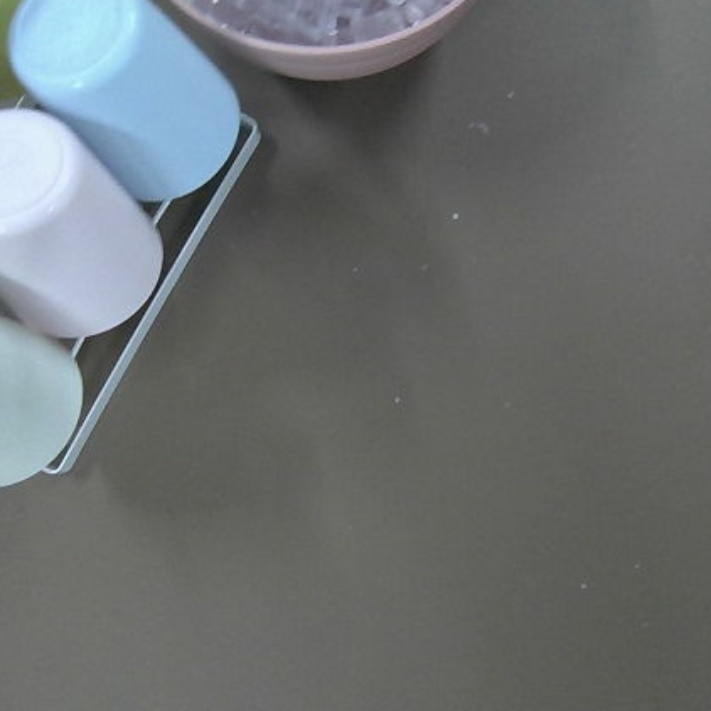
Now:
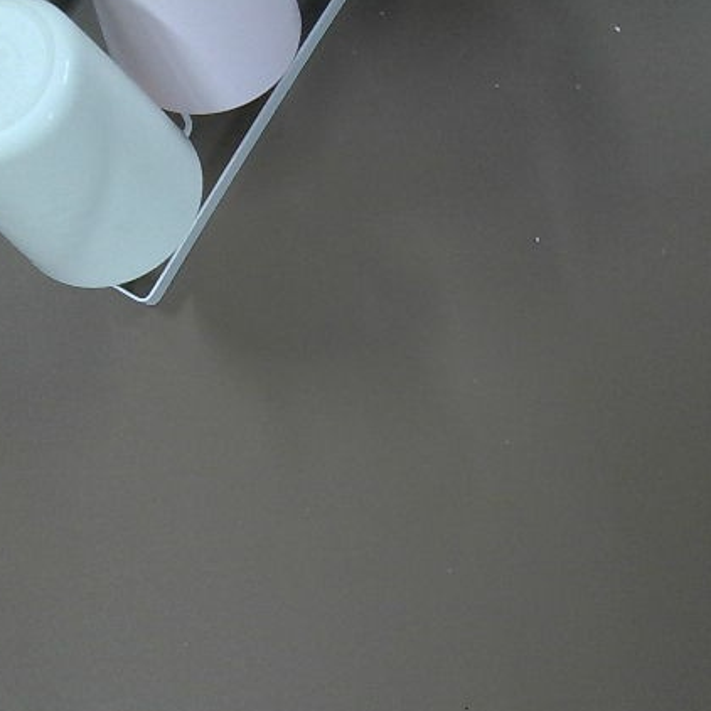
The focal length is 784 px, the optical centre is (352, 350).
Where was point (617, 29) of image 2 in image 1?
[456, 217]
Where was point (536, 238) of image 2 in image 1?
[395, 400]
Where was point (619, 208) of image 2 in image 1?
[465, 370]
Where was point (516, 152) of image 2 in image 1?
[374, 326]
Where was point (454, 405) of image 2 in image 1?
[330, 552]
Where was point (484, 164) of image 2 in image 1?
[347, 337]
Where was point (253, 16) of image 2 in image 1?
[111, 267]
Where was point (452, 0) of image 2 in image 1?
[314, 198]
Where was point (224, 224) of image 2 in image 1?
[125, 402]
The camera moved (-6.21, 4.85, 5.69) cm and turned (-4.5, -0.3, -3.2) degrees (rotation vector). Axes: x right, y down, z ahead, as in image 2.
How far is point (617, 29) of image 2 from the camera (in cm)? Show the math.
In image 1: (456, 217)
Lens distortion: small
Without the rotation = (456, 217) rotated by (4.5, 0.3, 3.2) degrees = (471, 159)
Parallax in x = 471 - 617 = -146 px
Pixels from centre = 471 - 352 = 119 px
Depth = (focal length * move right - pixels from centre * move ahead) / parallax = (784 * (-6.21) - 119 * 5.69) / (-146) = (-4868.64 - 677.11) / (-146) = -5545.75 / (-146) = 38.0 cm
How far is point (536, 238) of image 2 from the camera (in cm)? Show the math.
In image 1: (395, 400)
Lens distortion: small
Without the rotation = (395, 400) rotated by (4.5, 0.3, 3.2) degrees = (398, 341)
Parallax in x = 398 - 536 = -138 px
Pixels from centre = 398 - 352 = 46 px
Depth = (focal length * move right - pixels from centre * move ahead) / parallax = (784 * (-6.21) - 46 * 5.69) / (-138) = (-4868.64 - 261.74) / (-138) = -5130.38 / (-138) = 37.2 cm
